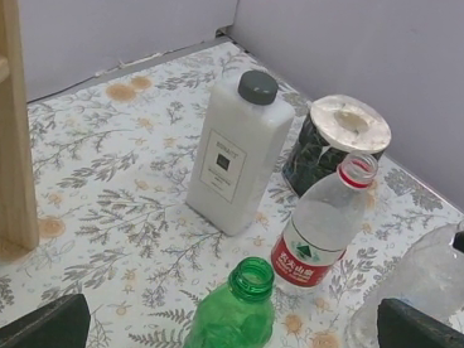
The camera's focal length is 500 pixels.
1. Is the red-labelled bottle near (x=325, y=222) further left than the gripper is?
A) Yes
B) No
B) No
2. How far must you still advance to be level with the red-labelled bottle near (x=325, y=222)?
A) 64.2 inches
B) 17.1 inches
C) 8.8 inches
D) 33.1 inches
C) 8.8 inches
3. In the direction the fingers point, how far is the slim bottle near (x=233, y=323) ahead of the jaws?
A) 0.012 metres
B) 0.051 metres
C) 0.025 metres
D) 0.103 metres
D) 0.103 metres
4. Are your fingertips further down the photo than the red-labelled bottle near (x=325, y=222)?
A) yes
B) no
A) yes
